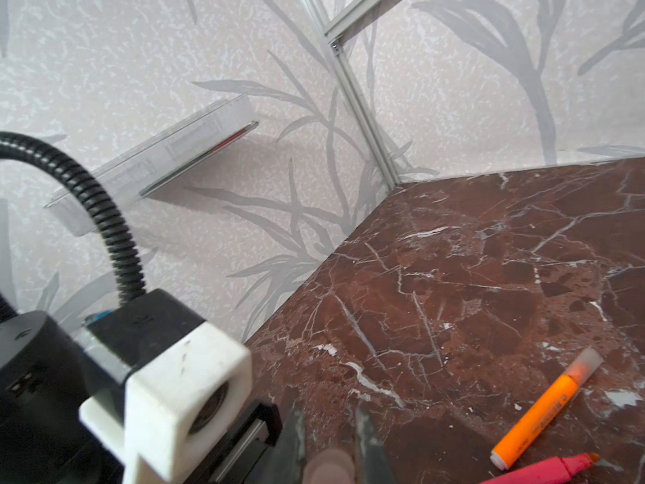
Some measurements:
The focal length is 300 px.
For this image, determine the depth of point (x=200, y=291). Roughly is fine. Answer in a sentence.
Seen from the camera, point (x=200, y=291) lies at a depth of 655 mm.
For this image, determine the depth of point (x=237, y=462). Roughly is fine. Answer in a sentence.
Seen from the camera, point (x=237, y=462) lies at a depth of 137 mm.
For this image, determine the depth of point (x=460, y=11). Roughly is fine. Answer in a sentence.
Seen from the camera, point (x=460, y=11) lies at a depth of 536 mm.
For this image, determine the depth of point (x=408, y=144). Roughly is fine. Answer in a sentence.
Seen from the camera, point (x=408, y=144) lies at a depth of 791 mm.
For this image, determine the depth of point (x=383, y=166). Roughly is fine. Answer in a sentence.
Seen from the camera, point (x=383, y=166) lies at a depth of 869 mm.
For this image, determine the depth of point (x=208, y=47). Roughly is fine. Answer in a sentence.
Seen from the camera, point (x=208, y=47) lies at a depth of 629 mm.
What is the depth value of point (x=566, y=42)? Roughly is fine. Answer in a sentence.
The estimated depth of point (x=566, y=42) from the camera is 462 mm.
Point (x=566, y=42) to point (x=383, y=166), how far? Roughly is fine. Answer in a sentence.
Point (x=383, y=166) lies at a distance from point (x=566, y=42) of about 459 mm.
